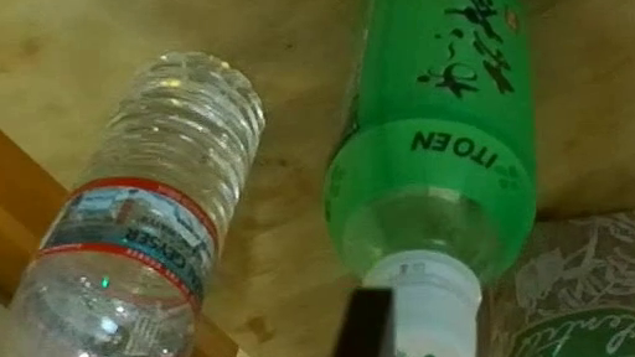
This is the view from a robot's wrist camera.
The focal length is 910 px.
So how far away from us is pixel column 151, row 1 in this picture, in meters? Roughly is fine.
Around 0.42 meters
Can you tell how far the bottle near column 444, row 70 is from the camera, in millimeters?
Around 275 millimeters
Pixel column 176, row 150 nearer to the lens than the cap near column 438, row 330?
Nope
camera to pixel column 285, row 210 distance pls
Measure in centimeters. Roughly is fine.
Around 48 centimeters
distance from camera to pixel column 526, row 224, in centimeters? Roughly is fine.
Around 26 centimeters
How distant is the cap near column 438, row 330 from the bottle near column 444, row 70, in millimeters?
Around 90 millimeters
